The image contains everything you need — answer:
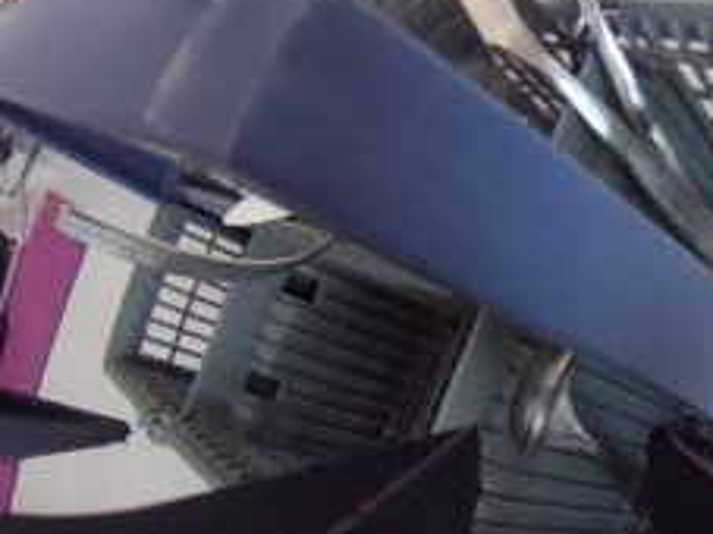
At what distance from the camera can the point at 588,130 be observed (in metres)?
0.141

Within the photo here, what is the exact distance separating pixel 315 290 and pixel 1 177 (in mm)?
1109

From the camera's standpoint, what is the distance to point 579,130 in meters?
0.141

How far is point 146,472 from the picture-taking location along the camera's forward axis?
454 mm

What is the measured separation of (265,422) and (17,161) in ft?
3.317

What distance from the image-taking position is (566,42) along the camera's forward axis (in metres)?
0.144

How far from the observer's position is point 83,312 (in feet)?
2.043

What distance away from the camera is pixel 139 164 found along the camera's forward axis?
0.258 metres

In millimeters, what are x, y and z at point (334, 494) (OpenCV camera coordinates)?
(-3, 23, 70)

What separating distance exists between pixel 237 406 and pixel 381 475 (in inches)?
7.09

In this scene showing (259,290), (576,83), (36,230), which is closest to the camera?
(576,83)

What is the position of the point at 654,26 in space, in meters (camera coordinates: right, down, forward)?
(0.065, -0.055, 0.145)

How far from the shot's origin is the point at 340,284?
0.253 meters

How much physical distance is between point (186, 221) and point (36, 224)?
665 mm

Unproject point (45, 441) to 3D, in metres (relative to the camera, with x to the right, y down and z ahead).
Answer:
(-0.074, 0.039, 0.151)

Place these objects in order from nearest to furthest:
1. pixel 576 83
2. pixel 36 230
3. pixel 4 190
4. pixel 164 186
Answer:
1. pixel 576 83
2. pixel 164 186
3. pixel 36 230
4. pixel 4 190

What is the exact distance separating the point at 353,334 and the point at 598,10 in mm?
155

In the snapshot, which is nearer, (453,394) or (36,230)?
(453,394)

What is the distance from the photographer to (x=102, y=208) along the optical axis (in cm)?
67.6

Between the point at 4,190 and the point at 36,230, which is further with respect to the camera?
the point at 4,190

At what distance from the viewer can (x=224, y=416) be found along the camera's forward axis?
24.8 centimetres

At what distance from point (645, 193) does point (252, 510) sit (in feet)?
0.361
